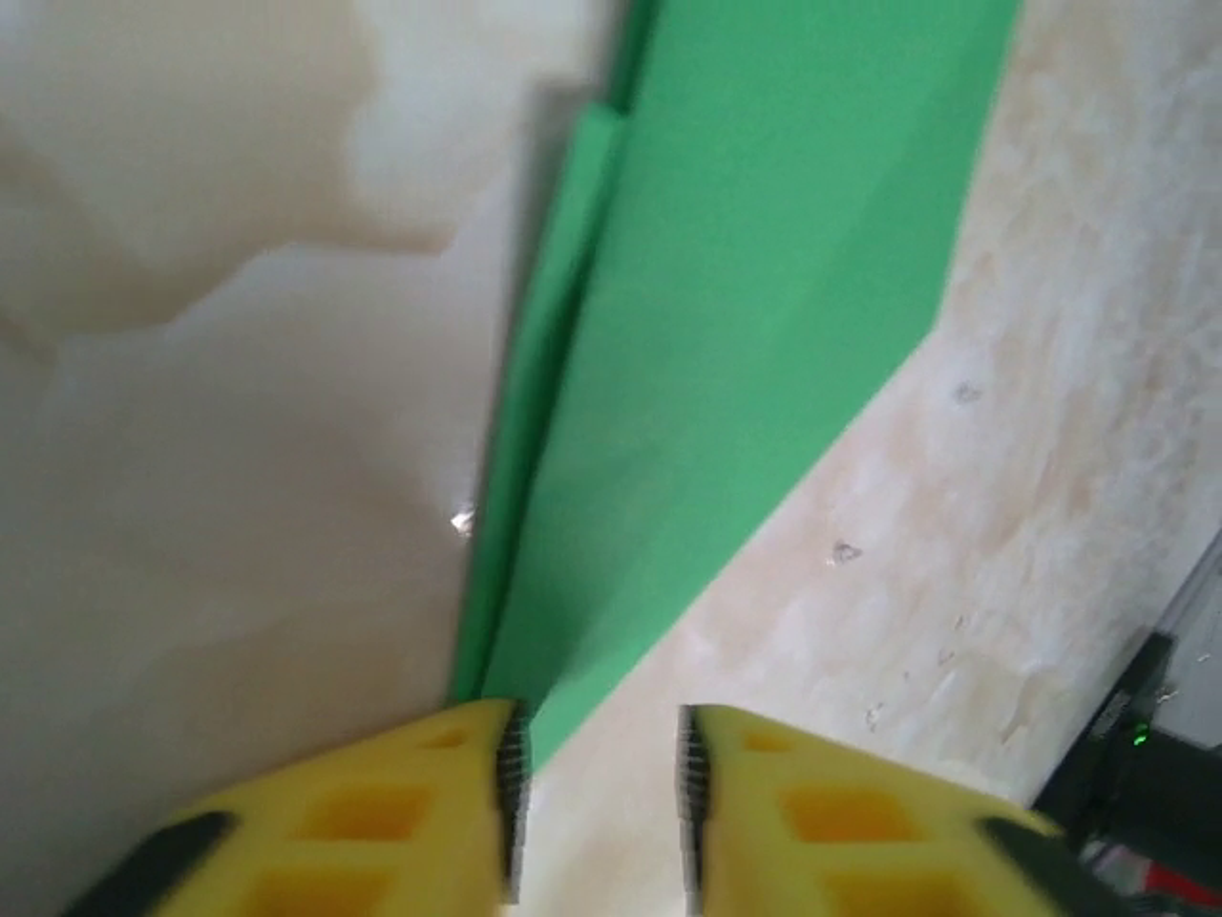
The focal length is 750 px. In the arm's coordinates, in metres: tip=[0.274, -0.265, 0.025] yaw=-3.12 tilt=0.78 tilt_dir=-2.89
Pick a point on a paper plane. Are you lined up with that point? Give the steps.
Paper plane: pixel (764, 287)
Where the gripper would land, going straight down: (556, 706)
Offset right in the picture: about 0.036 m
Offset up in the picture: about 0.053 m
Picture right, in the arm's axes = (cos(yaw), sin(yaw)) = (cos(-3.12), sin(-3.12)) = (-1.000, -0.022)
Picture up, in the arm's axes = (-sin(yaw), cos(yaw)) = (0.022, -1.000)
Move = offset right * picture right + offset up * picture up = 0.036 * (-1.000, -0.022) + 0.053 * (0.022, -1.000) = (-0.035, -0.054) m
Goal = tip + move = (0.274, -0.265) + (-0.035, -0.054) = (0.239, -0.319) m
Distance to move = sqrt((-0.035)^2 + (-0.054)^2) = 0.064 m
Lined up (within 0.02 m)? 0.064 >= 0.02, so no
